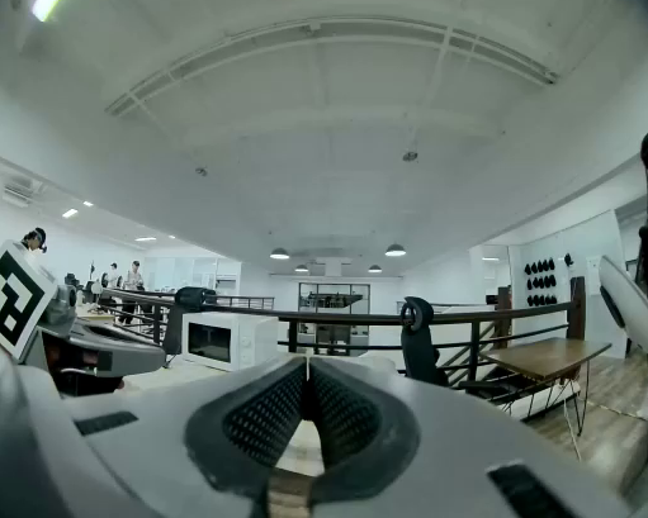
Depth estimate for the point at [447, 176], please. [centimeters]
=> Around 324.1 centimeters.
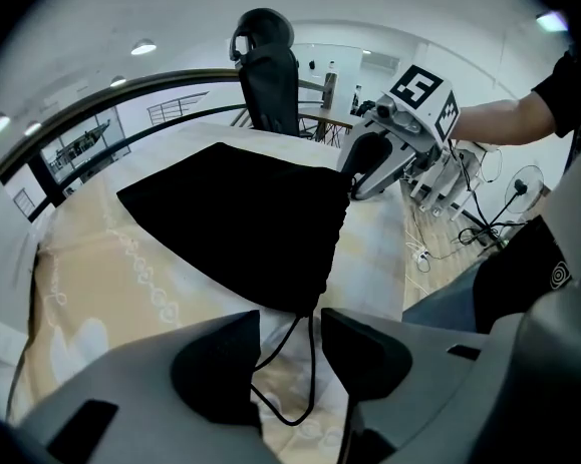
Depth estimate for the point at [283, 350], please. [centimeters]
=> Around 9.0 centimeters.
